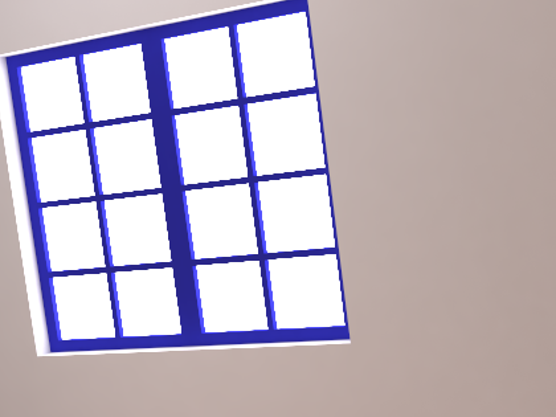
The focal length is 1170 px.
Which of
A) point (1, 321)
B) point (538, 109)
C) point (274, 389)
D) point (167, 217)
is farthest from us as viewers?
point (1, 321)

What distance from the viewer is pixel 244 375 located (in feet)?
16.7

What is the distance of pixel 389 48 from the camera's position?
15.1 feet

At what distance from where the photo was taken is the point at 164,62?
5.28m

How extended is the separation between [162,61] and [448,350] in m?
1.82

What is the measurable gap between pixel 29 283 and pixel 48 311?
0.17 meters

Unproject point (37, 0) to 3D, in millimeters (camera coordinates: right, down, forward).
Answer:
(-1082, -936, 5484)

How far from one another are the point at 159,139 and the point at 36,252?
3.06 ft

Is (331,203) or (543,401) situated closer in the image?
(543,401)

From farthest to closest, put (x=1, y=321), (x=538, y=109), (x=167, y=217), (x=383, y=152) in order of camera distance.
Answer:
(x=1, y=321), (x=167, y=217), (x=383, y=152), (x=538, y=109)

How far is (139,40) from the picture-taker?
17.5 feet

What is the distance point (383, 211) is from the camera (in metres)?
4.68

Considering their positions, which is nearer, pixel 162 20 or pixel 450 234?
pixel 450 234

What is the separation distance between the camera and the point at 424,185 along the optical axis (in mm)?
4577

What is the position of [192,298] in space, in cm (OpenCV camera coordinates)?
(-38, 41, 532)

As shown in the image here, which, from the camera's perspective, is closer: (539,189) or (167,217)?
(539,189)

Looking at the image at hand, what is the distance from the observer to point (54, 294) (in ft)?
18.9

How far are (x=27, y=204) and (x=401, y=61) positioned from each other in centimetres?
213

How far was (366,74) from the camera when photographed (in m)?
4.66

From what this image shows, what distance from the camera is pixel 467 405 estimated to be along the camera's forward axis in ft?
15.0

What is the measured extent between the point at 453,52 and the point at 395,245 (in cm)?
79

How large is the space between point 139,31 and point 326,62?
1.01m

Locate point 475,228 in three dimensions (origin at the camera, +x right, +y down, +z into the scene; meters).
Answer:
(0.76, 0.08, 4.48)
